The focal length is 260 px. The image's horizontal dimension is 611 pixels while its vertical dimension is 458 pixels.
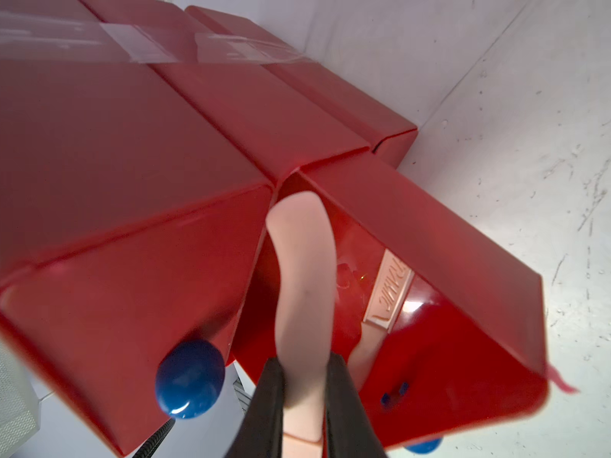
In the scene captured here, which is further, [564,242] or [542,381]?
[564,242]

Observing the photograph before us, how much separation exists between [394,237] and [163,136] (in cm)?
8.2

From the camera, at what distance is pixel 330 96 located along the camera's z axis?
0.530 feet

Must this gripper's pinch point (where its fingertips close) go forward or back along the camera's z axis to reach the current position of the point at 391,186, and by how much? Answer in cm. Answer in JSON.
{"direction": "forward", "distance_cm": 1.9}

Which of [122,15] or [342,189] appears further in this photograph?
[122,15]

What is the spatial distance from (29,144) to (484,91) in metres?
0.218

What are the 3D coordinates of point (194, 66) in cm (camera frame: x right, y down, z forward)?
(-5.4, -7.3, 12.1)

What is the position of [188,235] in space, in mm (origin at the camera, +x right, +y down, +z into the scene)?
(-33, 2, 72)

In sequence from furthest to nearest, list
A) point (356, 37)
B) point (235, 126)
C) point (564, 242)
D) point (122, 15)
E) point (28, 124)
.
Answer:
1. point (356, 37)
2. point (564, 242)
3. point (122, 15)
4. point (235, 126)
5. point (28, 124)

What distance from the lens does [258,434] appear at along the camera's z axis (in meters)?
0.062

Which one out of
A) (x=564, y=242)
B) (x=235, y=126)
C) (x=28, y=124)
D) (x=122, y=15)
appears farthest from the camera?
(x=564, y=242)

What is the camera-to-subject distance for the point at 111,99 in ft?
0.275

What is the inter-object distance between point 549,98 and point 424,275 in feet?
0.484

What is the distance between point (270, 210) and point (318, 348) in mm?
47

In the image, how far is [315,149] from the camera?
107 millimetres

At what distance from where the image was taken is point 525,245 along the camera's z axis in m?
0.178

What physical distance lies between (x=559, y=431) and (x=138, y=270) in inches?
12.19

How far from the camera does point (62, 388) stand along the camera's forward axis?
2.91 inches

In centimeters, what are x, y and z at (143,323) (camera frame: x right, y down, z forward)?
(-5.3, 2.9, 8.4)

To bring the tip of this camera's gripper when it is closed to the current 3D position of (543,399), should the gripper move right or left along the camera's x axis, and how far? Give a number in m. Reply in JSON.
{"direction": "right", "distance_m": 0.063}

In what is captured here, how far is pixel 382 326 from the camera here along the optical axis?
0.567 feet

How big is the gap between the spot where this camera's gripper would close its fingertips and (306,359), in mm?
13

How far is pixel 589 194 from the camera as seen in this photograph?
15.1cm

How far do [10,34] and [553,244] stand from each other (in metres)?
0.288

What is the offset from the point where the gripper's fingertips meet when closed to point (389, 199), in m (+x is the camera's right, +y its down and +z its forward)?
(0.036, -0.060, 0.011)

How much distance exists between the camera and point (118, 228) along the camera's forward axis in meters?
0.055

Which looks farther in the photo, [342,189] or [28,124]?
[342,189]
